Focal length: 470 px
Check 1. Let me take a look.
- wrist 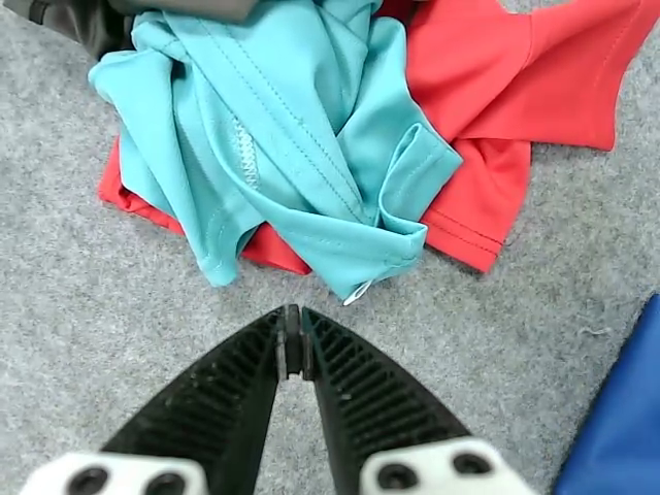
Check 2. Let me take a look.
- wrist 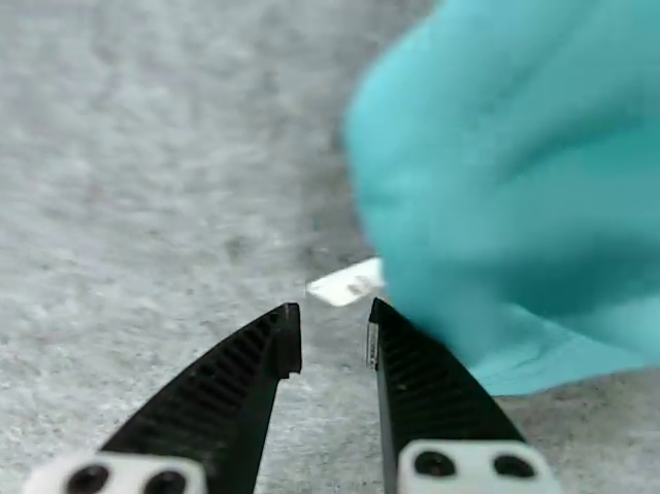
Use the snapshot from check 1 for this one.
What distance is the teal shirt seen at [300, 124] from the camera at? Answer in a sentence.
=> I'd estimate 18.3 cm.
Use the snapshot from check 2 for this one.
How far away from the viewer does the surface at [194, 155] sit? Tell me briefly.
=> About 11.1 cm.
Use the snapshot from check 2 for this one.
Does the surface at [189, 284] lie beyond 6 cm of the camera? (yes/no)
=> Yes
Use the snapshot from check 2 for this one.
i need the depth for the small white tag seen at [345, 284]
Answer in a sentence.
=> The depth is 13.4 cm.
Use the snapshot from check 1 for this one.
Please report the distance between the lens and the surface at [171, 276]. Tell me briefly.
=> Approximately 25.0 cm.
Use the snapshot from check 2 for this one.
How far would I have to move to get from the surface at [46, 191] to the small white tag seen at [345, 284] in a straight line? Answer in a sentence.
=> They're about 8.1 cm apart.
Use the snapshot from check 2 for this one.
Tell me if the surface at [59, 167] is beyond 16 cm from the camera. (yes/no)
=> No
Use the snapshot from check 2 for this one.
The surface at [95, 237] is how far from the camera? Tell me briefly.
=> Maybe 12.5 cm.
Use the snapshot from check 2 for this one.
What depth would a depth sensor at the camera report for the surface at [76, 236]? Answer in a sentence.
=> That's 12.4 cm.
